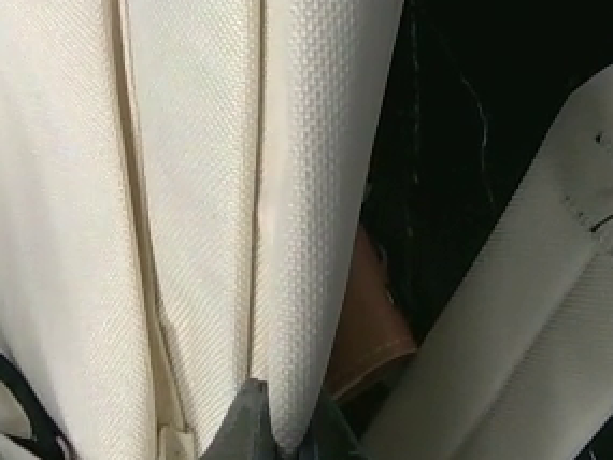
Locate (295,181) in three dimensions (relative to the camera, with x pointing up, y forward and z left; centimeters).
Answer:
(0.7, 12.7, 0.2)

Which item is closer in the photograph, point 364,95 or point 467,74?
point 364,95

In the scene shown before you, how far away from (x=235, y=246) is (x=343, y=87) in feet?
0.12

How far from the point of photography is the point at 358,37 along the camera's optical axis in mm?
123

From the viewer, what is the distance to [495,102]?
193 mm

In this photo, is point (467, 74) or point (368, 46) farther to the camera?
point (467, 74)

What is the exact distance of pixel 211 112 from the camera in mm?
148

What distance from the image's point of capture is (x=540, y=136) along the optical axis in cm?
18.3

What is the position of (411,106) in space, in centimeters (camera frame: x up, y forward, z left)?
(3.1, 21.5, -2.7)

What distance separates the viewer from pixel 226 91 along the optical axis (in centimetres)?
14.5

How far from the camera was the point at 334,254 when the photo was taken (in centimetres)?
13.0

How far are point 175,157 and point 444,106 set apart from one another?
0.08m

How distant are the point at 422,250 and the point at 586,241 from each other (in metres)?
0.06

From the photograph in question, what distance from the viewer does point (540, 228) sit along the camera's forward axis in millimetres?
175

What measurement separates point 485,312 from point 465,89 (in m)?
0.05

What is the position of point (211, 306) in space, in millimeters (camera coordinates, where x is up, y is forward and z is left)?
(-14, 155, 17)

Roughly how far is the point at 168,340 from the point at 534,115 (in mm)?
92

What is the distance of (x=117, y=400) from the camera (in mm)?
182

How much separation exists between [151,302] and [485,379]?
72mm

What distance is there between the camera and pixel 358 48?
12.4cm
